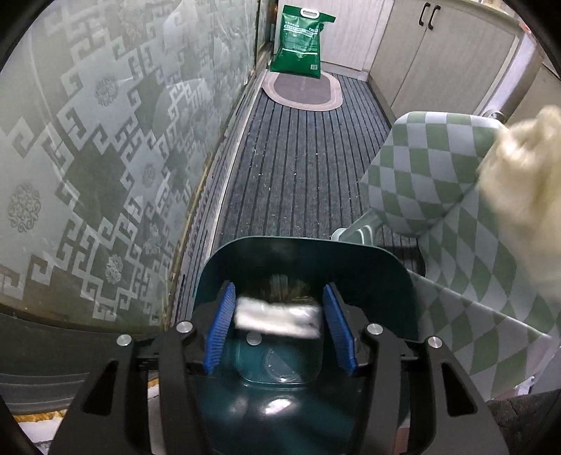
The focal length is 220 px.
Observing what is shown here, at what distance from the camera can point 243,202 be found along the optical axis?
1.797ft

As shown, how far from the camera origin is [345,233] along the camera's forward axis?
0.469 meters

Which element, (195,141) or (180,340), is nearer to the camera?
(180,340)

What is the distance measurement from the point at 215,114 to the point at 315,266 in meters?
0.364

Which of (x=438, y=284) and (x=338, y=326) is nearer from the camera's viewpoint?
(x=338, y=326)

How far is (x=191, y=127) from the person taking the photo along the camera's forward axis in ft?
0.965

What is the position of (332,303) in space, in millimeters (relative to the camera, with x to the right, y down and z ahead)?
(27, 36, 101)

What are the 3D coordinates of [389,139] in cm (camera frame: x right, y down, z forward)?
(14.2, -11.9, 23.1)

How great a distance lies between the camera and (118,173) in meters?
0.151

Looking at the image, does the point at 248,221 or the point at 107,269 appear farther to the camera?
the point at 248,221

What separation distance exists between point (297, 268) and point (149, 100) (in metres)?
0.253

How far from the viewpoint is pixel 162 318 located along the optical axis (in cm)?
26.8

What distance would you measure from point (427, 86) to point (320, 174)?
0.532 meters

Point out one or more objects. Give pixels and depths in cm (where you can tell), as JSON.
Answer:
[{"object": "bin", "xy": [301, 266], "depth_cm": 24.3}, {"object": "packet", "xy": [277, 316]}]

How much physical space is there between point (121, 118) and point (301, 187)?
49.8 cm

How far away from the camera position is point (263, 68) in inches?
30.32

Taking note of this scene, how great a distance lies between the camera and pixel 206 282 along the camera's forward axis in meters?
0.190

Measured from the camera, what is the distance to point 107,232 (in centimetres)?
14.8
